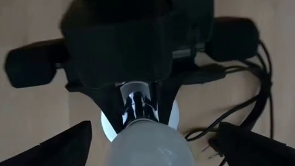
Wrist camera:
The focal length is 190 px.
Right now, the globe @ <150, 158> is 2 cm from the gripper tips.
